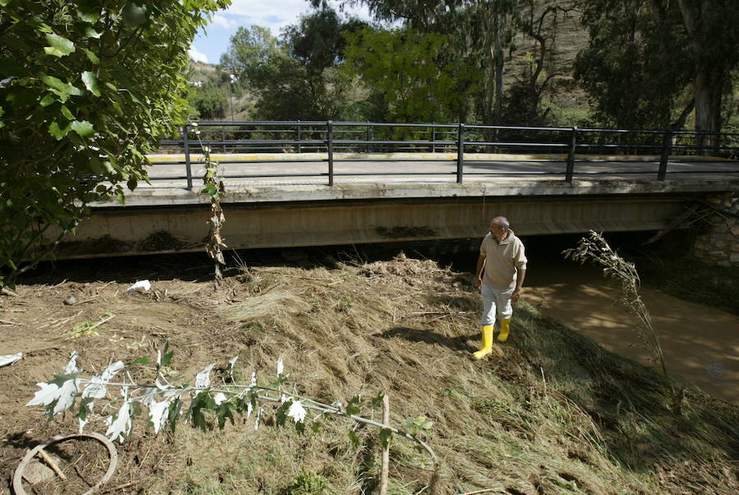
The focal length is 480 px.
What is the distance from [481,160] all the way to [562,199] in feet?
12.8

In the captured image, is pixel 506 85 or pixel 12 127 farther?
pixel 506 85

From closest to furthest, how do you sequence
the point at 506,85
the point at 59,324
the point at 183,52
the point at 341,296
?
the point at 183,52
the point at 59,324
the point at 341,296
the point at 506,85

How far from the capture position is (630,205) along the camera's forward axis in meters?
9.80

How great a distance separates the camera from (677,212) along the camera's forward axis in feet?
33.6

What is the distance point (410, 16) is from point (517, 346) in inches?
982

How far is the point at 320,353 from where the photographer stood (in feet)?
17.9

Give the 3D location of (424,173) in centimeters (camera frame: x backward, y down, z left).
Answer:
(-801, -124, -92)

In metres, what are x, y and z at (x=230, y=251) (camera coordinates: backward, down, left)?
(-8.24, 0.06, 2.41)

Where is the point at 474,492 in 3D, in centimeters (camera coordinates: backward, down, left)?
(-359, 185, -79)

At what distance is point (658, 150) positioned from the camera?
65.0 feet

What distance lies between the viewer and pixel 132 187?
10.0 feet

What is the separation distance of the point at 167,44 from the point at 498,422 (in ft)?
13.7

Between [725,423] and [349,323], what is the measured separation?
428 cm

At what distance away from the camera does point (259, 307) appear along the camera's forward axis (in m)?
6.41

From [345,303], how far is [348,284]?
809mm

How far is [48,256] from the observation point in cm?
263

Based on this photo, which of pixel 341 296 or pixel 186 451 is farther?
pixel 341 296

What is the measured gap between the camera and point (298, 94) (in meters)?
33.6

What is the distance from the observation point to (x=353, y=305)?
6746 mm

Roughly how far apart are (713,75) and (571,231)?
14567mm

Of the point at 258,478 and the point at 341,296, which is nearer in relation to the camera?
the point at 258,478

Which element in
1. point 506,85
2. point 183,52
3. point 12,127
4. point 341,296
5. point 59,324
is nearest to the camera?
point 12,127
